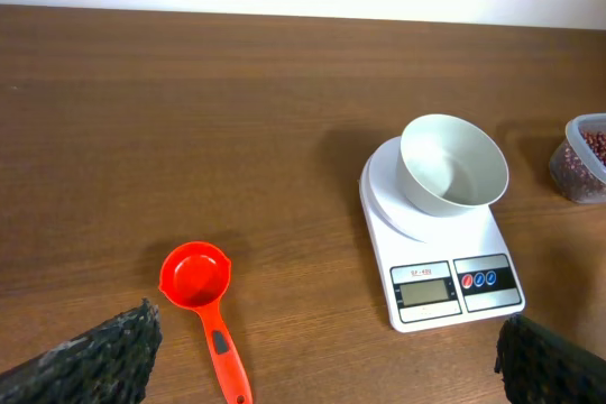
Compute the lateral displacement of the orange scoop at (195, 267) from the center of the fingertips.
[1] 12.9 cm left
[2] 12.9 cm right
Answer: 1
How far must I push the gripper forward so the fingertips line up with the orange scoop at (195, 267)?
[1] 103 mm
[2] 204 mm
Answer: 2
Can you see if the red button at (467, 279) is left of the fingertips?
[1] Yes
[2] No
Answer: 2
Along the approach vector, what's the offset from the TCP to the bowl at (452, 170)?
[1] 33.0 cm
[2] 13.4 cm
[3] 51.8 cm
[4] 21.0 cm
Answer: 1
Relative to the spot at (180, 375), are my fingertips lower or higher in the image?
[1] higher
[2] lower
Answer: 1
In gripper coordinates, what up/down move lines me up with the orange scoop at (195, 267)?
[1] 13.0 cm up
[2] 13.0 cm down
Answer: 2
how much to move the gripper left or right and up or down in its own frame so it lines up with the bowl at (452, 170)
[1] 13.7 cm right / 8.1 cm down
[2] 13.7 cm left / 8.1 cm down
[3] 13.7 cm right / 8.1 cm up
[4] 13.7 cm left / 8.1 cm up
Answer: 1
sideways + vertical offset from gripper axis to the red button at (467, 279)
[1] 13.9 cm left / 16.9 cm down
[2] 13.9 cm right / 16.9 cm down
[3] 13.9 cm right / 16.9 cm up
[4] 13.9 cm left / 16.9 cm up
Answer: 2
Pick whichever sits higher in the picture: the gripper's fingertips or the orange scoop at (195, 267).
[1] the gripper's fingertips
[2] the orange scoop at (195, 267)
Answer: 2
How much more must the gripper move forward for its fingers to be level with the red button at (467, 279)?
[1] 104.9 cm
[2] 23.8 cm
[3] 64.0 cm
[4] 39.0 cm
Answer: 2
